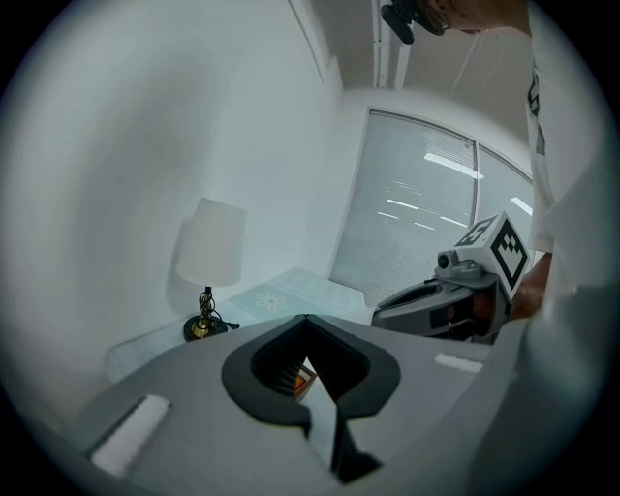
(1) Relative to the camera, is the spot at (197, 246) farther off than the spot at (273, 313)? Yes or no?
Solution: no
(2) Relative to the camera, is the spot at (297, 235) farther off than the spot at (328, 324)? Yes or no?
Solution: yes
(3) Relative to the camera, is the spot at (297, 241) farther off than the spot at (241, 139)? Yes or no?
Solution: yes
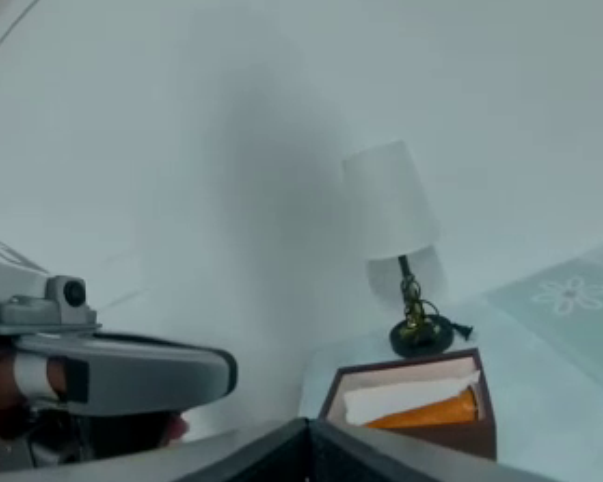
(4) Relative to the camera, is the spot at (425, 276) farther off than the spot at (375, 181)? Yes or no?
Solution: yes
(5) Relative to the camera, is the spot at (160, 254) farther off than the spot at (482, 328)? Yes or no?
Solution: yes
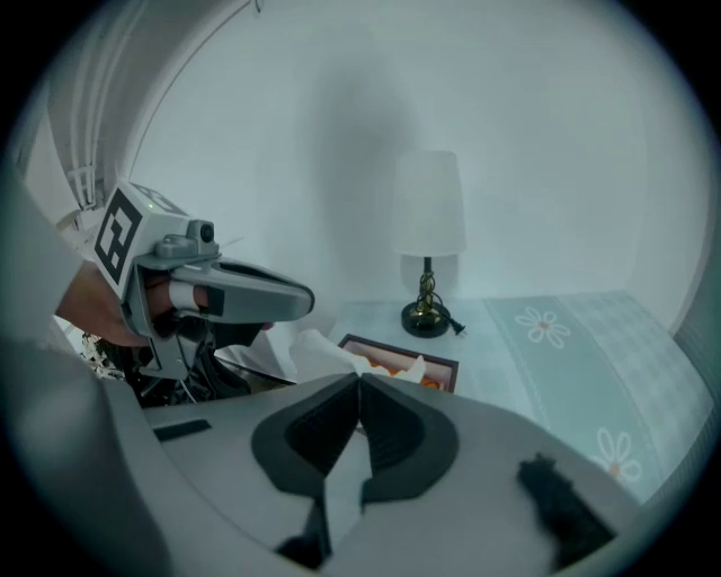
(6) Relative to the camera, is the spot at (493, 174) farther off than the spot at (516, 280)? Yes or no?
Solution: no
(7) Relative to the camera, is the spot at (353, 202) farther off than the spot at (274, 229)? Yes or no?
Solution: no
